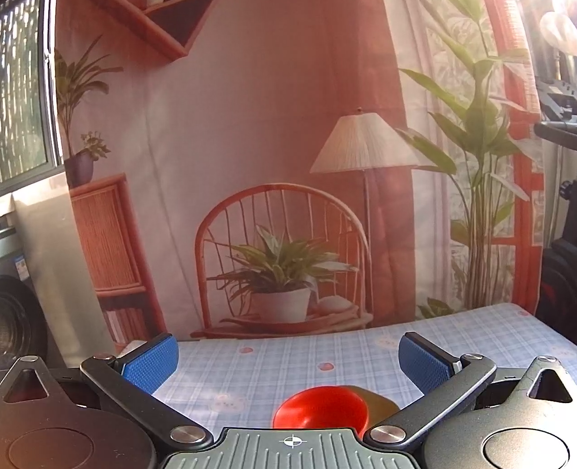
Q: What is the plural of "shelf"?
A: Shelves
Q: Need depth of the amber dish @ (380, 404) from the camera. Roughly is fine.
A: 39 centimetres
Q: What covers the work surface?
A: A pale blue checked cloth
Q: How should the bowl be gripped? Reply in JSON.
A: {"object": "bowl", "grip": "pinch the rim", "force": "gentle", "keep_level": true}
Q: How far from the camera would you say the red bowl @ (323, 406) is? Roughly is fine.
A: 41 centimetres
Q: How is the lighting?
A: Bright daylight comes in from the sides, leaving the backdrop looking a little hazy.
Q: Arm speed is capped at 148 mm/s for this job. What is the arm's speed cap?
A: 148 mm/s
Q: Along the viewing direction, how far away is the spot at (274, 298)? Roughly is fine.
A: 80 centimetres
